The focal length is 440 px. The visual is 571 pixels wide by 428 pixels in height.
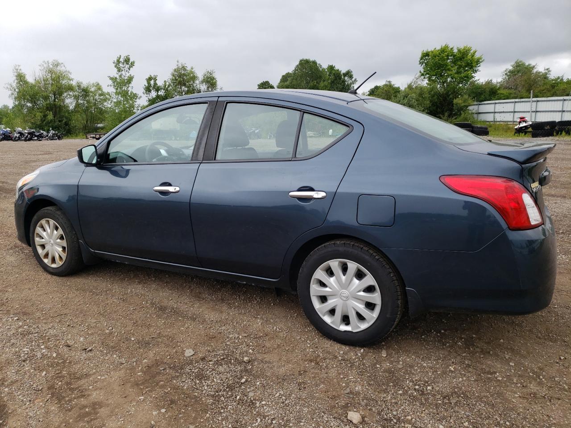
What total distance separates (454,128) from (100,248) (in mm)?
3079

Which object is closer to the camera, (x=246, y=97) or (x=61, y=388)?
(x=61, y=388)

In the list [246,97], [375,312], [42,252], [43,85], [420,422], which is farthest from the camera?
[43,85]

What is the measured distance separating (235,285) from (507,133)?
31152 millimetres

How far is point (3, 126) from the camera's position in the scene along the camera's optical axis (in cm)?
6762

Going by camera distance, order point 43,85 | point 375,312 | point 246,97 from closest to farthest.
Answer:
point 375,312, point 246,97, point 43,85

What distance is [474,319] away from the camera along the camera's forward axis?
3238 millimetres

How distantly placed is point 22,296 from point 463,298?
3479 mm

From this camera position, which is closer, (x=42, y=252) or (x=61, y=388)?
(x=61, y=388)

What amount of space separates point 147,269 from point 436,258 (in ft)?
9.60

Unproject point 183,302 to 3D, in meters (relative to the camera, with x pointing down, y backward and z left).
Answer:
(0.73, -3.64, 0.84)

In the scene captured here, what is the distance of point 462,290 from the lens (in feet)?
8.18

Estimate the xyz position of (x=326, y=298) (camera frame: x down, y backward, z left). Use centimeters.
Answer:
(56, -292, -27)

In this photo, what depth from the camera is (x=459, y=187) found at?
2408mm

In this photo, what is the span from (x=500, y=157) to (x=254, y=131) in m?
1.63

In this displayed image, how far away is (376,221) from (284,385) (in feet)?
3.52

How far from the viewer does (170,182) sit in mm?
3344

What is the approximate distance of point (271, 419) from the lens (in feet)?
7.34

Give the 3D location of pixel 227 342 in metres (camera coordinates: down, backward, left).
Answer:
(0.87, -3.00, 0.39)

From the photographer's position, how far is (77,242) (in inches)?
157

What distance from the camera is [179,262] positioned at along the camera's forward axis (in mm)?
3479

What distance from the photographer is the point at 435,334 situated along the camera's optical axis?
305cm

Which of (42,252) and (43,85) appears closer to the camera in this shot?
(42,252)
